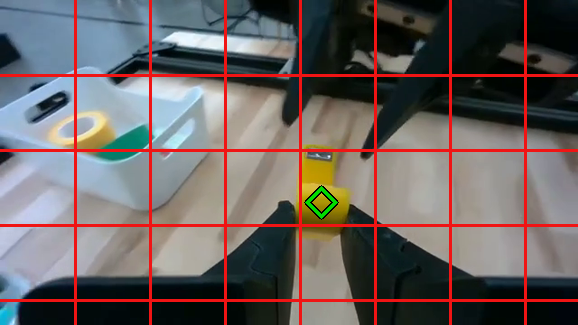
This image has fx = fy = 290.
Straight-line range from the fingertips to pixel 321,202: 0.013 meters.
